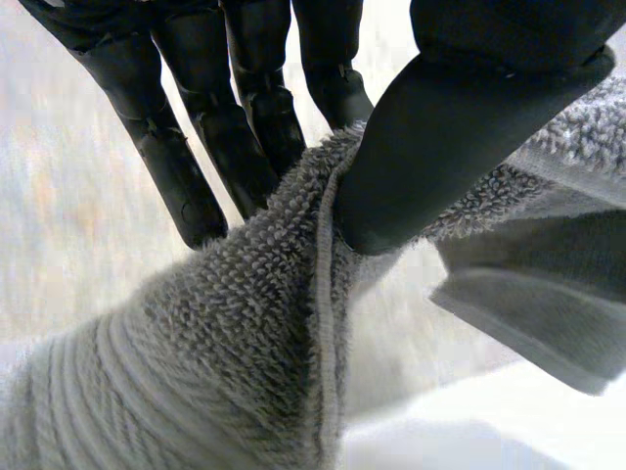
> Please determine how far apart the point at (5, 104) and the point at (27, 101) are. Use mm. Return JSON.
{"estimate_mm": 27}
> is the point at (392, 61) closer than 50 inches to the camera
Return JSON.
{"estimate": true}
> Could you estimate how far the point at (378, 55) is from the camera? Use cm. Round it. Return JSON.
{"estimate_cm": 74}
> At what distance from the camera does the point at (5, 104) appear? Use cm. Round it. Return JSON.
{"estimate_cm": 53}
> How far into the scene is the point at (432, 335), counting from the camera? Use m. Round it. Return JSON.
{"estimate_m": 0.73}
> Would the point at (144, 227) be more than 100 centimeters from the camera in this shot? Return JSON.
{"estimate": false}
